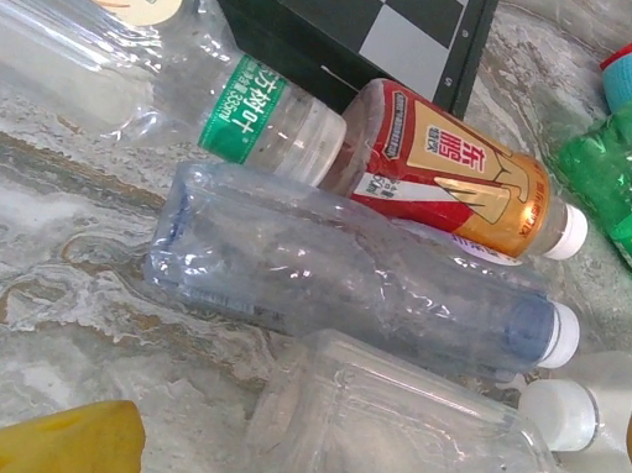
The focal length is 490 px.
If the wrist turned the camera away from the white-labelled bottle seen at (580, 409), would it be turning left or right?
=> left
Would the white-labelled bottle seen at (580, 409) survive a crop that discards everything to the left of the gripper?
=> yes
